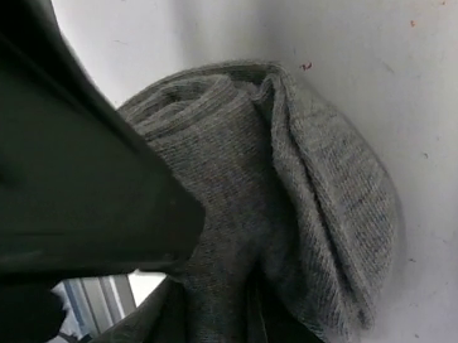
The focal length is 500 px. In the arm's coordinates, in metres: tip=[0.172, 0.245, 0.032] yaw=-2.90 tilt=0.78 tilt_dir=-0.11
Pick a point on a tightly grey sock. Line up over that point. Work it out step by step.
Tightly grey sock: at (294, 191)
Spot straight below the gripper: (272, 242)
Gap right in the picture ~ 0.024 m
Gap up in the picture ~ 0.042 m
Picture right, in the arm's axes = (cos(yaw), sin(yaw)) = (cos(-2.90), sin(-2.90)) = (-0.971, -0.239)
Picture up, in the arm's axes = (-sin(yaw), cos(yaw)) = (0.239, -0.971)
Move = gap right * picture right + gap up * picture up = 0.024 * (-0.971, -0.239) + 0.042 * (0.239, -0.971) = (-0.013, -0.047) m
New position = tip + move = (0.172, 0.245) + (-0.013, -0.047) = (0.159, 0.198) m
Length of the move = sqrt((-0.013)**2 + (-0.047)**2) = 0.049 m
Lined up before the move (within 0.02 m)? 0.049 >= 0.02, so no
